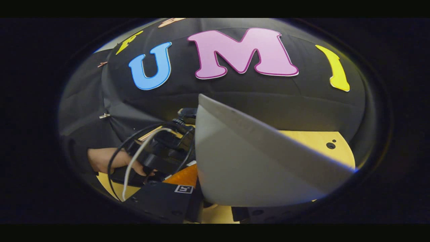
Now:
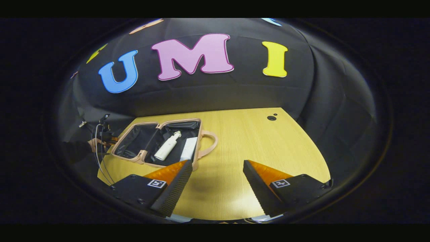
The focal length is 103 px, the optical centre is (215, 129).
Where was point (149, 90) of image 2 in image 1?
[184, 91]
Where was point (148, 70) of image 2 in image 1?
[183, 65]
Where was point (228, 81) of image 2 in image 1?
[291, 89]
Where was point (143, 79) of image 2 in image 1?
[176, 76]
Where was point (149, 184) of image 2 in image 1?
on the gripper
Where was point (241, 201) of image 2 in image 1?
out of view
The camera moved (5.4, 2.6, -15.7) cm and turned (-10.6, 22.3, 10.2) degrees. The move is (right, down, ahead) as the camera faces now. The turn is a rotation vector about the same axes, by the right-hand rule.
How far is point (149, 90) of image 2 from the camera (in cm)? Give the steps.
Same point in image 1: (184, 91)
Lens distortion: too large to triangulate
Depth ≈ 46.3 cm
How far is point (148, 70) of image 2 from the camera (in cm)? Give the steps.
Same point in image 1: (183, 65)
Lens distortion: too large to triangulate
Depth ≈ 34.7 cm
